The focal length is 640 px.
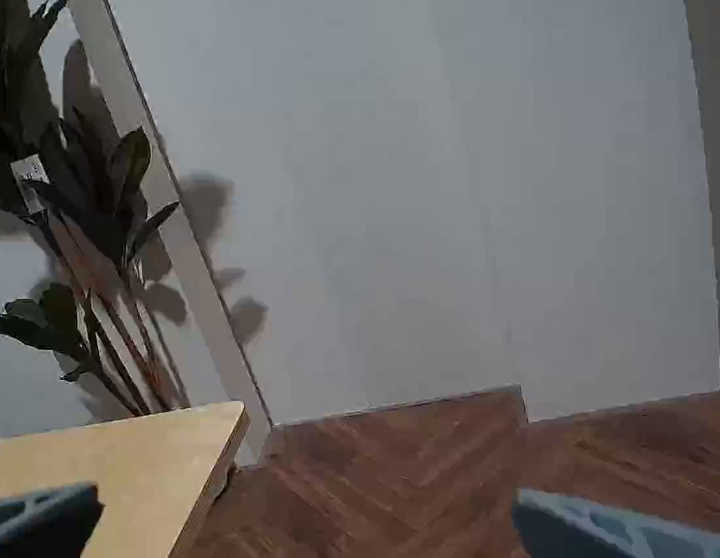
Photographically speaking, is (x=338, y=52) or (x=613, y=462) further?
(x=338, y=52)

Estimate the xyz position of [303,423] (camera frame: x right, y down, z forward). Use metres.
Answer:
(-0.176, 0.460, 1.992)

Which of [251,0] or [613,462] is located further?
[251,0]

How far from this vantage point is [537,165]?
4.699ft

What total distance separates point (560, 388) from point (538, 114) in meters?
0.693

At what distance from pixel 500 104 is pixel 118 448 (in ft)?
3.646

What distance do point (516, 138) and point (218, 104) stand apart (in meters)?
0.775

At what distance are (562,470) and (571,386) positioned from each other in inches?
9.66

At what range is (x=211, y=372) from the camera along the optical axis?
1.758 meters

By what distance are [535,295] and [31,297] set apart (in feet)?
4.550

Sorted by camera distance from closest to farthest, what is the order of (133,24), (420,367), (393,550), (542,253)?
(393,550) → (542,253) → (133,24) → (420,367)

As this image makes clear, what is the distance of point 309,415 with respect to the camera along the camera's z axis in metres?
1.996

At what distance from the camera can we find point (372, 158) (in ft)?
5.455

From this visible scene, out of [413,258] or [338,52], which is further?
[413,258]

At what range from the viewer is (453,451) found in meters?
1.645

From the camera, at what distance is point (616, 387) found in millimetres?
1611

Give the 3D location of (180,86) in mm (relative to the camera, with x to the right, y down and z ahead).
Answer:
(-472, -516, 1657)

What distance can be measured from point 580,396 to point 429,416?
423 mm

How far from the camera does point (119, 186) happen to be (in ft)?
4.932

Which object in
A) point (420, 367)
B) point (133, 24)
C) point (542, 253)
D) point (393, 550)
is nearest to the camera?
point (393, 550)

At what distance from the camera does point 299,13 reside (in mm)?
1550

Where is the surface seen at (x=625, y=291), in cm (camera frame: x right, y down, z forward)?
(63.1, 2.7, 151.3)

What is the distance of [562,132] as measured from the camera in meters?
1.398
